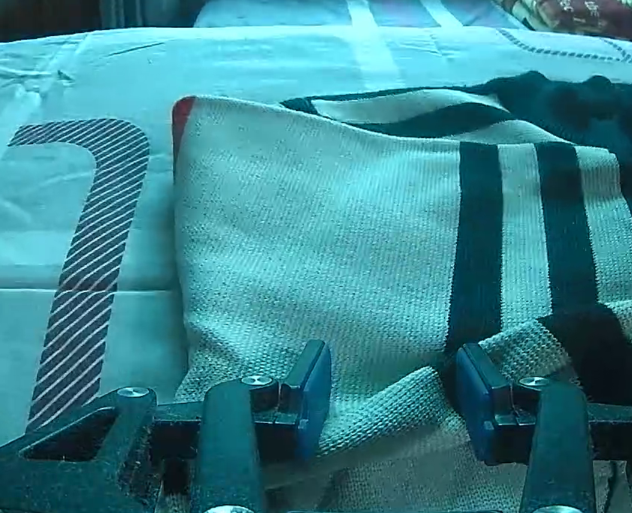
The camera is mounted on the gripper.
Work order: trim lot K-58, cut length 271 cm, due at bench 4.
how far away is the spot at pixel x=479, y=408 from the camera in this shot ~10.9 cm
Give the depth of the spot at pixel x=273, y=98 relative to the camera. ~30.2 cm
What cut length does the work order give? The work order gives a cut length of 271 cm.
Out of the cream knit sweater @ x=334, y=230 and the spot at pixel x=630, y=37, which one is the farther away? the spot at pixel x=630, y=37
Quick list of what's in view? Gripper jaws, striped knit garment, patterned sheet
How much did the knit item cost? Can't tell from a photo.
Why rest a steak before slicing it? Resting helps the meat hold on to its juices when you cut it.
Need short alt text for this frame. Robot gripper over striped knit fabric
